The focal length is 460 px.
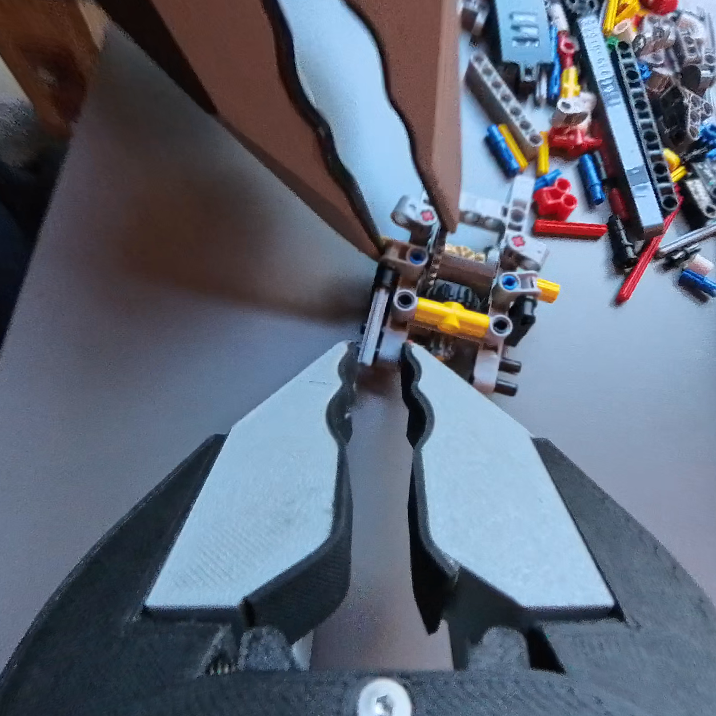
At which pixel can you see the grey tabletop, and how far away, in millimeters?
(130, 318), 168 millimeters

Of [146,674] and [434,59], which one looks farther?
[434,59]

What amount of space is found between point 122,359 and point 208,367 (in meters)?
0.029

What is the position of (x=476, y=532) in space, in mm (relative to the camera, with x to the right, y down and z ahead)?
(19, 29, 72)

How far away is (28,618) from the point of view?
0.131 meters

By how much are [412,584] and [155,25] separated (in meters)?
0.170

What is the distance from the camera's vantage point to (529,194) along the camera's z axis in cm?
19.3

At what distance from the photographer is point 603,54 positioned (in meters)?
0.216

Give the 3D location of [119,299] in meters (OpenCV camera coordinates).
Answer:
(-0.084, -0.019, 0.171)

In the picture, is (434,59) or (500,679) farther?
(434,59)

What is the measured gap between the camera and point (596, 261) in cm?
19.1

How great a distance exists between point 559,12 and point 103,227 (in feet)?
0.756

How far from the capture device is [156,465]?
0.491 ft

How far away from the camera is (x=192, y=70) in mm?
130

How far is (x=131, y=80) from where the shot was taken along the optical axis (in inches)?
8.17

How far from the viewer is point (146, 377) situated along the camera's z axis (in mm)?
161

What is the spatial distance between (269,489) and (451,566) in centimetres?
3.5
